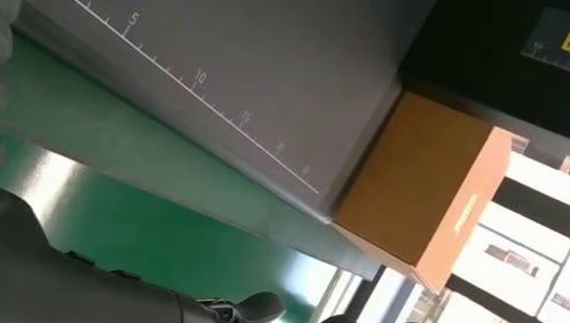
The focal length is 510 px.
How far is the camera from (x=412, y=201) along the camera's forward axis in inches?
18.77

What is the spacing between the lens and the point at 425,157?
1.563 feet

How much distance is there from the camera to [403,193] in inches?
18.88

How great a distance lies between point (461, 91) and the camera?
43.3 centimetres

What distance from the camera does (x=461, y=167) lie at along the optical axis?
0.467 m

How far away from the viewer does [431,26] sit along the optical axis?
45.6 cm

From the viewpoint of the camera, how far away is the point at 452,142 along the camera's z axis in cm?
47.0
